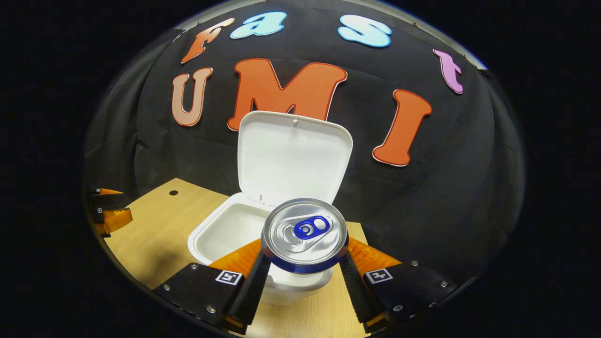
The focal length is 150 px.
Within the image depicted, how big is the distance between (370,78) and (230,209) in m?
0.486

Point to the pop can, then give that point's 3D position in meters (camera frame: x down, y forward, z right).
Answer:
[305, 234], at (0.049, 0.098, 0.003)

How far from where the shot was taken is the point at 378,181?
466 millimetres

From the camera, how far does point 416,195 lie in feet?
1.516

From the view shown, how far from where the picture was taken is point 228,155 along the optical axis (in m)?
0.493

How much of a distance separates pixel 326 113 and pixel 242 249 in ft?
1.278

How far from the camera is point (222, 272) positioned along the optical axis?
0.206 feet

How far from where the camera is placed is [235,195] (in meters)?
0.250

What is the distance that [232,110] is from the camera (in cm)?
40.3

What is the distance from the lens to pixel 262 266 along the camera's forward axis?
9.2 centimetres

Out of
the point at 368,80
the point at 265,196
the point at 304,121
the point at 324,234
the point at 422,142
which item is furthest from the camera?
the point at 422,142

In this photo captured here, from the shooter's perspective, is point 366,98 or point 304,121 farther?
point 366,98

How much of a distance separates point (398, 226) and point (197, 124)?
93.9cm

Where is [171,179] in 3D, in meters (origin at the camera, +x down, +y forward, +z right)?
(0.042, 0.608, -0.724)

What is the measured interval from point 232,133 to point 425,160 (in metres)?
0.665

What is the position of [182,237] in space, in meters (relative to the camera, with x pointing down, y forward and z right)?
(0.227, 0.318, -0.369)

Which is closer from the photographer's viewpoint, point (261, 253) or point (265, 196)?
point (261, 253)

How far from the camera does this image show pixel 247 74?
1.098 feet
